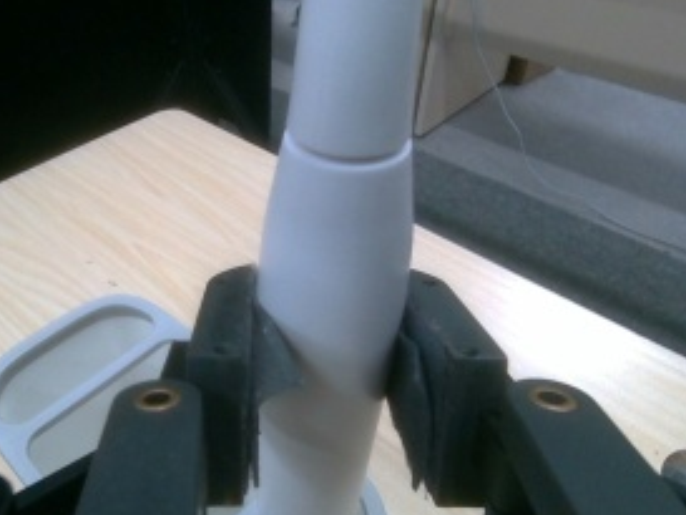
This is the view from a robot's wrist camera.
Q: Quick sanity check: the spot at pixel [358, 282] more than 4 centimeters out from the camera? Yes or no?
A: Yes
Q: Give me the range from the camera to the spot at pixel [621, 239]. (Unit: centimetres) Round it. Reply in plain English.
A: The spot at pixel [621, 239] sits about 164 centimeters away.
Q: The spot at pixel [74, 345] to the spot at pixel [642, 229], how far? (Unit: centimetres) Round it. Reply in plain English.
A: It comes to 175 centimeters.
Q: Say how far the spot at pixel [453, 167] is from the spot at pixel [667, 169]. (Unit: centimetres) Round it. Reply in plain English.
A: About 69 centimeters apart.
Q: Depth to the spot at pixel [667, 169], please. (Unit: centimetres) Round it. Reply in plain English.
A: It's 192 centimeters away.
